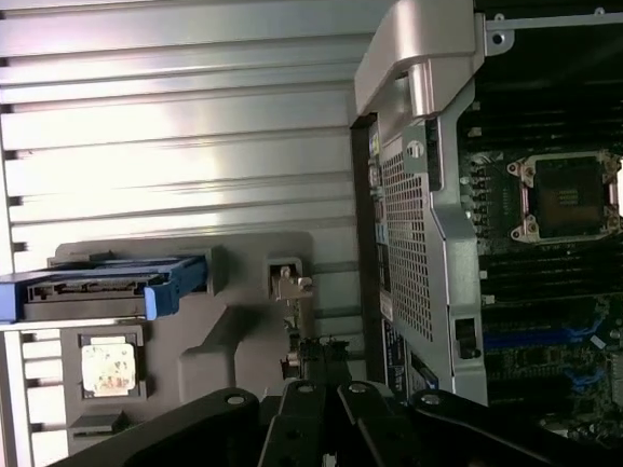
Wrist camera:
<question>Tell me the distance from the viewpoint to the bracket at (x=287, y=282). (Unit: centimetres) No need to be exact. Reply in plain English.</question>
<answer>Looking through the camera, the bracket at (x=287, y=282) is about 25 cm away.</answer>
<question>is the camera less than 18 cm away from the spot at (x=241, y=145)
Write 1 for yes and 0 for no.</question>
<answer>0</answer>
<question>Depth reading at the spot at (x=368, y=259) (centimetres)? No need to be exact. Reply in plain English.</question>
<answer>The depth at the spot at (x=368, y=259) is 36 cm.</answer>
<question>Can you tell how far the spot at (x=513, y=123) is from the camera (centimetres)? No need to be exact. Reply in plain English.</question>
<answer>Seen from the camera, the spot at (x=513, y=123) lies at a depth of 36 cm.</answer>
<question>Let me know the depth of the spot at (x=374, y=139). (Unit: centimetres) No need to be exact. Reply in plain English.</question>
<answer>The picture puts the spot at (x=374, y=139) at a depth of 33 cm.</answer>
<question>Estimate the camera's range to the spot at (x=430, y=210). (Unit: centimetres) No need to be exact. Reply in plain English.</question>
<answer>The spot at (x=430, y=210) lies at roughly 22 cm from the camera.</answer>
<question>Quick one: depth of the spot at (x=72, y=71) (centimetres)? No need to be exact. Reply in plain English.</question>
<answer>The range from the camera to the spot at (x=72, y=71) is 35 cm.</answer>
